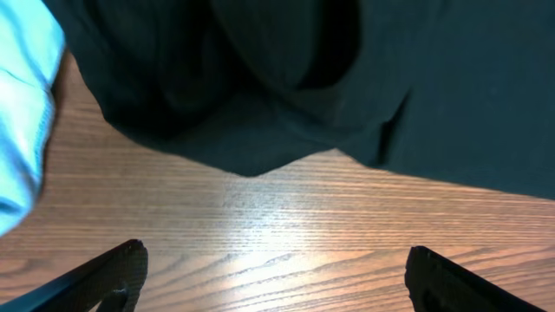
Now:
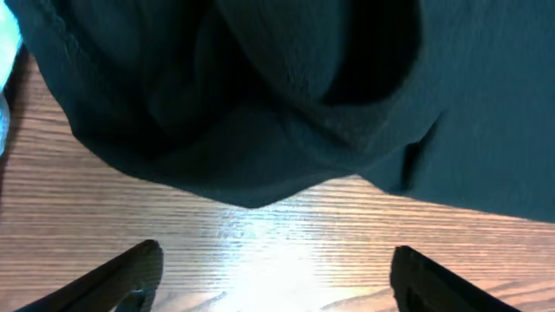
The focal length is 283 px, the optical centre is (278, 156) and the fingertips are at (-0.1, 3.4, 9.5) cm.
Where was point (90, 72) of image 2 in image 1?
[117, 68]
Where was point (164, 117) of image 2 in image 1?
[177, 104]
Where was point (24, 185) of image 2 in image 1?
[63, 163]
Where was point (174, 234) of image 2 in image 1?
[186, 204]
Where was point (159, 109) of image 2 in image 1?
[173, 97]
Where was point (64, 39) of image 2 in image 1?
[98, 44]
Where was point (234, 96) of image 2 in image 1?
[233, 88]
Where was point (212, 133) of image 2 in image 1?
[216, 117]
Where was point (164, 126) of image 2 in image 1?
[177, 113]
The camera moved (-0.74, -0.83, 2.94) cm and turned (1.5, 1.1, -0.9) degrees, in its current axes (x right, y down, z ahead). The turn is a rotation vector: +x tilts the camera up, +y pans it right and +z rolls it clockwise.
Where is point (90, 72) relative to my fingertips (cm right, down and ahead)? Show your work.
Same point in image 1: (117, 68)
Lens distortion: small
Without the rotation = (117, 68) rotated by (-1.5, -1.1, 0.9) degrees = (112, 73)
Disparity in x = 112 - 90 = 22 px
Pixels from centre = 112 - 278 = -166 px
Depth = (focal length * move right - pixels from centre * move ahead) / disparity = (283 * (-0.74) - (-166) * 2.94) / 22 = (-209.42 - (-488.04)) / 22 = 278.62 / 22 = 12.7 cm
Right of the camera ≈ -8.6 cm
Down from the camera ≈ -3.8 cm
From the fingertips = (right, down, depth) - fingertips = (-8.6, -3.8, 12.7) - (-0.1, 3.4, 9.5) = (-8.5, -7.2, 3.2) cm
Would the fingertips close on that exact spot? no
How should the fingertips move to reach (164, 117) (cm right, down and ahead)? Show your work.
Same point in image 1: (177, 104)
Lens distortion: small
Without the rotation = (177, 104) rotated by (-1.5, -1.1, 0.9) degrees = (172, 110)
Disparity in x = 172 - 164 = 8 px, too small to triangulate
Estimated depth ≈ 13.3 cm
Right of the camera = (x - centre x) * depth / focal length = (164 - 278) * 13.3 / 283 = -5.4 cm
Down from the camera = (y - centre y) * depth / focal length = (117 - 156) * 13.3 / 283 = -1.8 cm
From the fingertips = (right, down, depth) - fingertips = (-5.4, -1.8, 13.3) - (-0.1, 3.4, 9.5) = (-5.3, -5.2, 3.8) cm
Would the fingertips close on that exact spot? no
